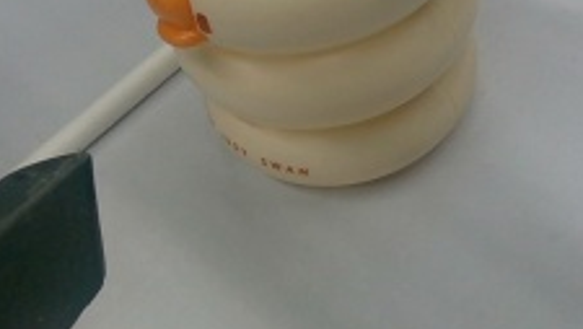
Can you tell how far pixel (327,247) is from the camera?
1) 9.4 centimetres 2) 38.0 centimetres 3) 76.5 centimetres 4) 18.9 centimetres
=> 4
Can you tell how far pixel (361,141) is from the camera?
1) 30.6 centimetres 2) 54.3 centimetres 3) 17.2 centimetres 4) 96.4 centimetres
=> 3
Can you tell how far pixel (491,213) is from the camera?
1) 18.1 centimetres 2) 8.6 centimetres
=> 1
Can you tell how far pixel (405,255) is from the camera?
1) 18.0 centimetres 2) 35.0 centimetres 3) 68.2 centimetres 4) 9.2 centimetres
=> 1
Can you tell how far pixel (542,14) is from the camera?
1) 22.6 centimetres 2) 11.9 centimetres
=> 1
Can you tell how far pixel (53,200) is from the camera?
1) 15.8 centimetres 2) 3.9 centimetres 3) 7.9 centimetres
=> 3
